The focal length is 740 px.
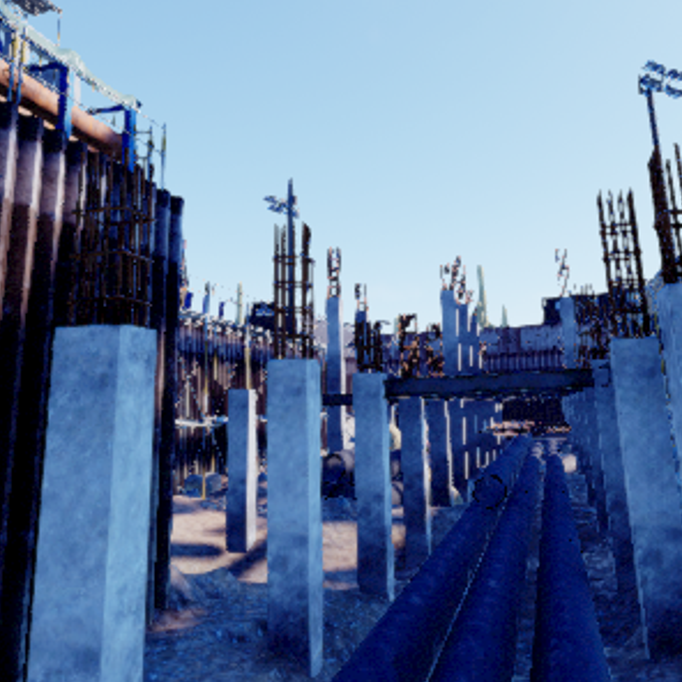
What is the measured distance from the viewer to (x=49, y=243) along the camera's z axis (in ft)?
33.5

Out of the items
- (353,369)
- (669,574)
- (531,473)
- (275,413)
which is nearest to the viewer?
(669,574)

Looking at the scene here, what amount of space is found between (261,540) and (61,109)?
14.3 m

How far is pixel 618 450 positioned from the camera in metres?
14.6

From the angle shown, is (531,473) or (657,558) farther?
(531,473)

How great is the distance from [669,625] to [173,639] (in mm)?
6975

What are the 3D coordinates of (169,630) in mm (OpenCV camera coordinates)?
(-2523, 4234, 12595)

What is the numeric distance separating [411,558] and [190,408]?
14.1 m

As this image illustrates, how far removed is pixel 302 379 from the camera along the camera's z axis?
11.2m

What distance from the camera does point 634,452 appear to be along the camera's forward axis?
9.90 meters

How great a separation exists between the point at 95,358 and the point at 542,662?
451cm

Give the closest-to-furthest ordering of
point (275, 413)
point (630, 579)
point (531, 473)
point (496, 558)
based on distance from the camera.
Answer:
1. point (496, 558)
2. point (275, 413)
3. point (630, 579)
4. point (531, 473)

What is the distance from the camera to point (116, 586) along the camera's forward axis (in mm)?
6417

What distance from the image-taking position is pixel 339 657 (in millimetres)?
13083

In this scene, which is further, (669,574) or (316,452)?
(316,452)

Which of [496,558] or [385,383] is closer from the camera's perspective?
[496,558]

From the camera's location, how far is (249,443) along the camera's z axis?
22.2m

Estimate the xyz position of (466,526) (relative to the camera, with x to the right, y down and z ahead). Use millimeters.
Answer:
(2292, 3113, 13623)

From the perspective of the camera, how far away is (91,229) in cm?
668

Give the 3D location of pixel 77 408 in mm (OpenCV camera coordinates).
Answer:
(-2120, 478, 6480)

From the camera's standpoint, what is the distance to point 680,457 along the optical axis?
18.4 ft

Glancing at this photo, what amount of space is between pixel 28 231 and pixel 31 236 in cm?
7

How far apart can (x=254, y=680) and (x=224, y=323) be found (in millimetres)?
23688
